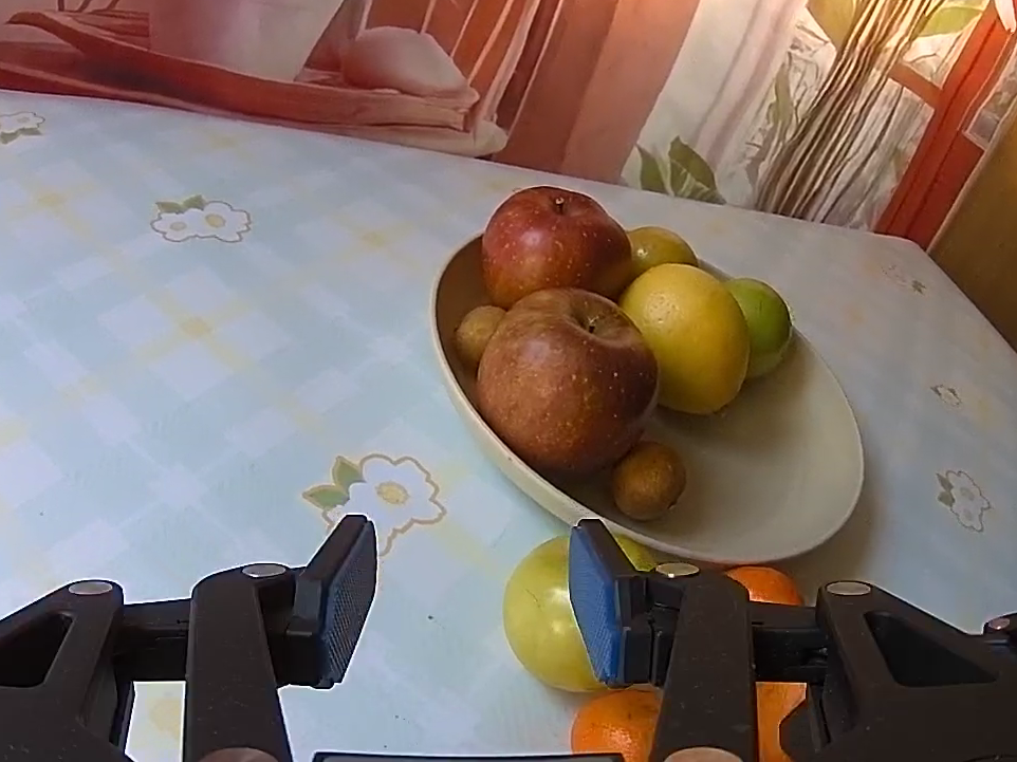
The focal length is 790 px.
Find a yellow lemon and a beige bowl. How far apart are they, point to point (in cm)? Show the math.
Yellow lemon: at (694, 327), depth ≈ 29.8 cm
Beige bowl: at (776, 465), depth ≈ 32.5 cm
Difference across the image ≈ 7.7 cm
Depth difference = 32.5 − 29.8 = 2.7 cm
Straight-line distance = √(difference across the image² + depth difference²) = √(7.7² + 2.7²) = 8.2 cm
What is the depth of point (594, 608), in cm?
11.6
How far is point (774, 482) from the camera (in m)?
0.32
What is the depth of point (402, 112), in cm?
56.0
